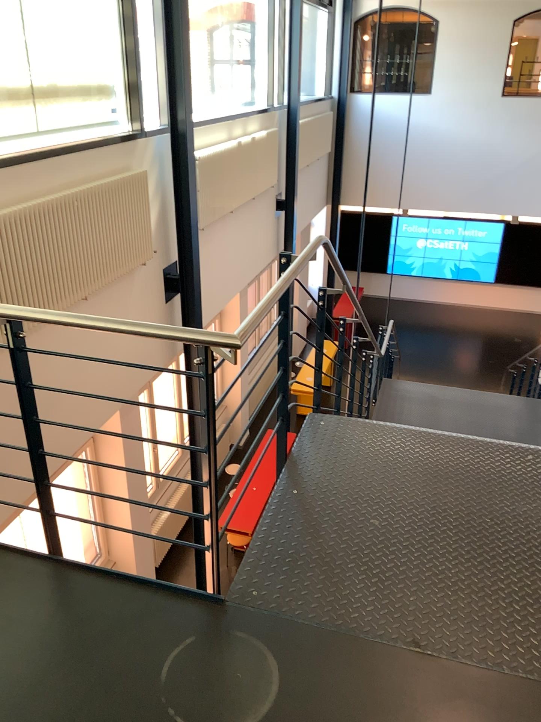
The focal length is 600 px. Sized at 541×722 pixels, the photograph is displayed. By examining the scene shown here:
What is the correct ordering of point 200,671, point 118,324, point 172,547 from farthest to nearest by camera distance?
point 172,547 → point 200,671 → point 118,324

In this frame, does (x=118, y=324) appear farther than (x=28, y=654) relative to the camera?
No

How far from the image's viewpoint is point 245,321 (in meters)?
1.83

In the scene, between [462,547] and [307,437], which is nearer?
[462,547]

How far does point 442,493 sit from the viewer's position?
8.39 ft

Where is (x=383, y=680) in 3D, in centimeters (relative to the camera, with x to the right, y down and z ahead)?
(34, 96, 177)

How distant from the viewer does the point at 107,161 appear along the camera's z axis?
4512mm

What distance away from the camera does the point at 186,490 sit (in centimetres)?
212

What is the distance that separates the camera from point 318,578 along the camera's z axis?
212cm

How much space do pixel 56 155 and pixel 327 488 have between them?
2.88 metres

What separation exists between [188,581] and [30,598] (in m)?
0.53

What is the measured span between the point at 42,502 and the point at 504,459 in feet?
6.63

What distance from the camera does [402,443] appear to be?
2932 millimetres

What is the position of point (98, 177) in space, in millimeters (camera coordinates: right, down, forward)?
(-1242, -1275, 4359)

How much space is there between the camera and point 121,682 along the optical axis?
1.74m

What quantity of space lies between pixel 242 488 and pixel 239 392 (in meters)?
0.43

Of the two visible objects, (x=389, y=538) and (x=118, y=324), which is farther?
(x=389, y=538)

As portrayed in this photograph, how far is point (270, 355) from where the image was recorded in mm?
2545

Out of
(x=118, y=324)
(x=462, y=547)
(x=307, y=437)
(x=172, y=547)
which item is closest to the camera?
(x=118, y=324)

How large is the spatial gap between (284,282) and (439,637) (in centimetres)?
130

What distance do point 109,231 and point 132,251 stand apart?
0.35 m

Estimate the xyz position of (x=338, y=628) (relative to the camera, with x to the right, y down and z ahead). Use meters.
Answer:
(0.22, 0.88, 1.92)

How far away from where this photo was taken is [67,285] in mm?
4023
